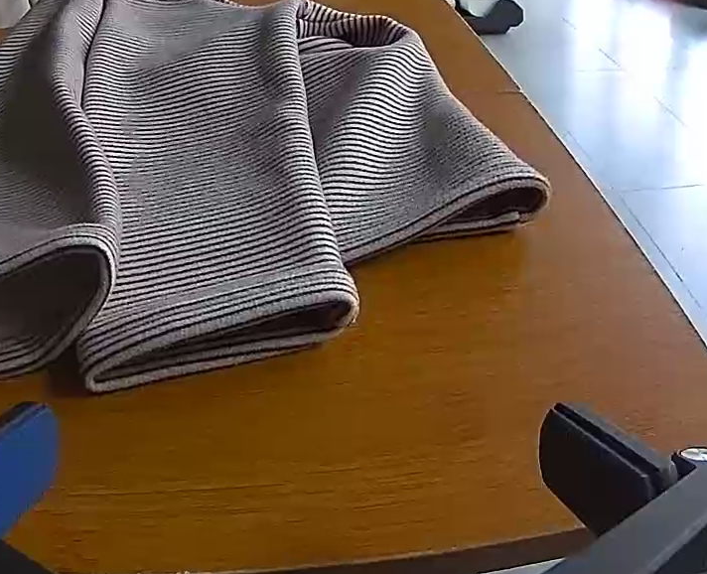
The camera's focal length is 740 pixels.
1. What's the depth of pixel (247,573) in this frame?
approx. 174 mm
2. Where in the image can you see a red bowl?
I can't spot any red bowl.
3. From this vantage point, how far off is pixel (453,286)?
approx. 262 mm
